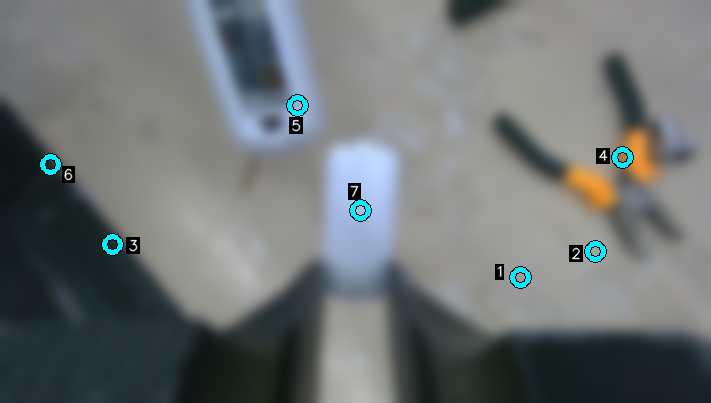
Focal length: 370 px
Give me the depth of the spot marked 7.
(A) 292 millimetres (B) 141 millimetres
B
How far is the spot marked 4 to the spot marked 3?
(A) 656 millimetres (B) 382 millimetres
B
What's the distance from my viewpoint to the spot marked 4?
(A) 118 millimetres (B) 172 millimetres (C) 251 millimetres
C
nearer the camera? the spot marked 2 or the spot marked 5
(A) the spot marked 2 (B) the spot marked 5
B
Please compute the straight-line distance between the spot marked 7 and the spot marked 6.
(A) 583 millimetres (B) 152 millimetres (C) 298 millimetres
C
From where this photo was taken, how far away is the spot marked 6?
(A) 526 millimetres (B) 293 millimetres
B
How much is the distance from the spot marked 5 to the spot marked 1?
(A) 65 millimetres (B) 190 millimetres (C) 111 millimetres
B
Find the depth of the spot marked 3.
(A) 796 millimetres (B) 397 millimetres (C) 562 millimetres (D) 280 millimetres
D
